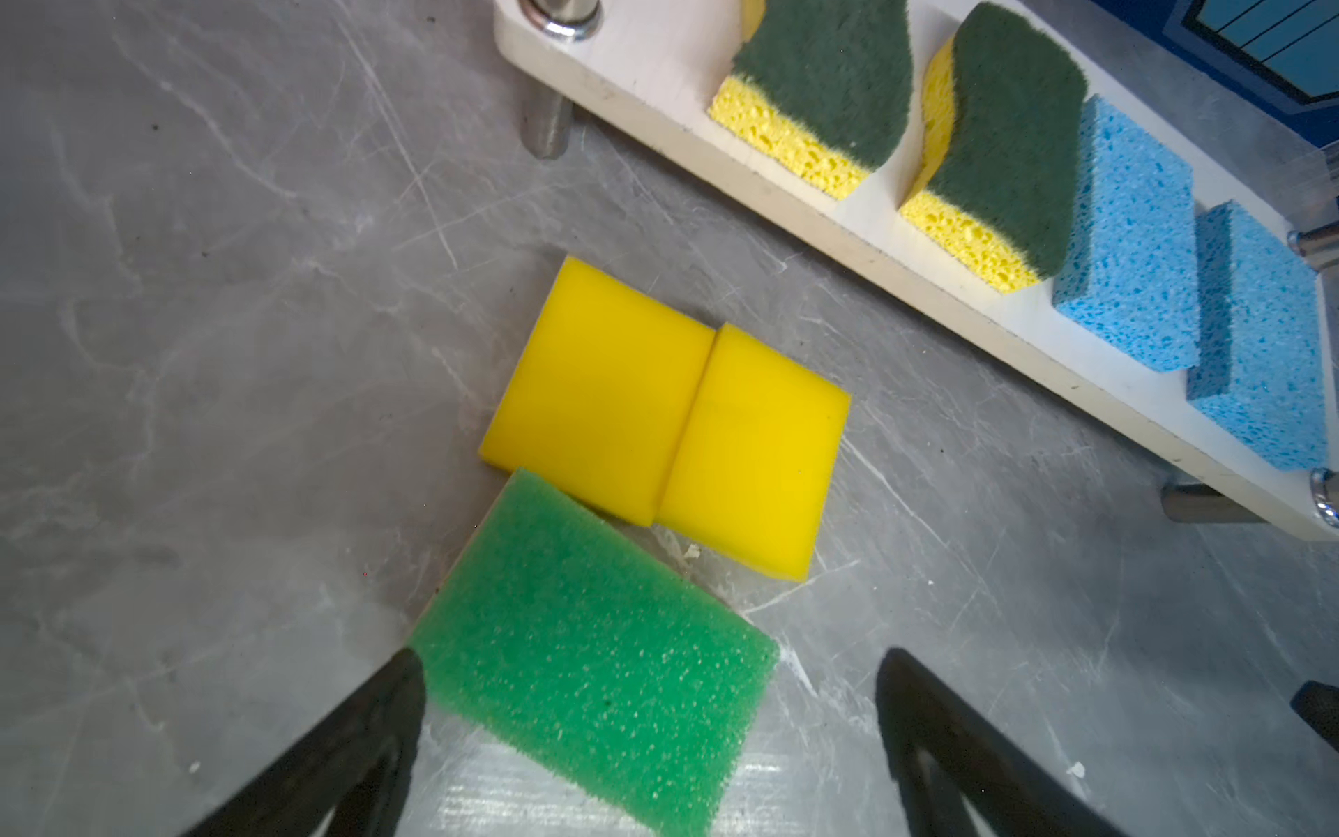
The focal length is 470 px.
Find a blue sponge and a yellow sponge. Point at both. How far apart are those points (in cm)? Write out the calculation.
Blue sponge: at (1123, 291), depth ≈ 21.7 cm
Yellow sponge: at (746, 492), depth ≈ 19.5 cm
Difference in the image plane ≈ 19.7 cm
Depth difference = 21.7 − 19.5 = 2.2 cm
Straight-line distance = √(difference in the image plane² + depth difference²) = √(19.7² + 2.2²) = 19.8 cm
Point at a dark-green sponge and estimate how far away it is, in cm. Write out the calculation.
Location: (569, 643)
Edge pixels: (454, 568), (739, 750)
Size in the image = √((739 − 454)² + (750 − 568)²) = 338 px
Physical size ≈ 11.3 cm
Distance = focal length × physical size / size in the image = 470 × 11.3 / 338 = 15.7 cm
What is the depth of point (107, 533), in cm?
15.5
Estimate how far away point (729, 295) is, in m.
0.25
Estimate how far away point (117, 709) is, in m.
0.15
